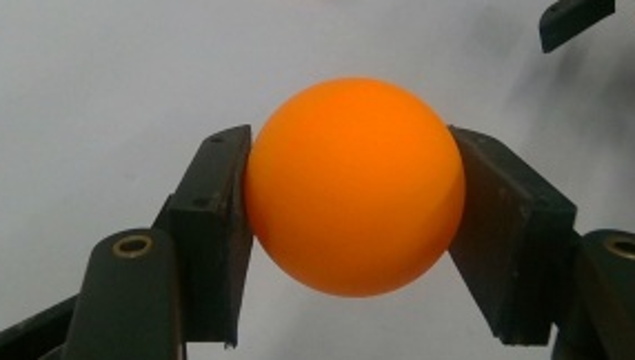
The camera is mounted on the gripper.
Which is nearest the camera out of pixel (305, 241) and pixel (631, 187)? pixel (305, 241)
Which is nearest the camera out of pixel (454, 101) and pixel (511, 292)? pixel (511, 292)
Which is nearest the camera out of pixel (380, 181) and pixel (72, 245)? pixel (380, 181)
